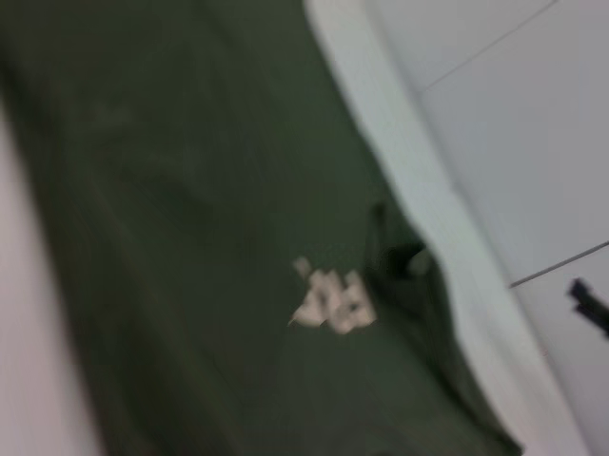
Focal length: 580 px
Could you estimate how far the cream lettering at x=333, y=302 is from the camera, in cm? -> Estimated at 43.7 centimeters.
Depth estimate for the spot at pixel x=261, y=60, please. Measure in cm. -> The depth is 56.1 centimeters.
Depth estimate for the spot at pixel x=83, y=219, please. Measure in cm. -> The spot at pixel x=83, y=219 sits about 27.2 centimeters away.
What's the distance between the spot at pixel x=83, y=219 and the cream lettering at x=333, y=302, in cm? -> Around 21.7 centimeters.
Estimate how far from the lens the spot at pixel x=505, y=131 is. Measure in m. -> That's 0.937 meters.
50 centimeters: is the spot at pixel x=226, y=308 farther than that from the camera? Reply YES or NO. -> NO.
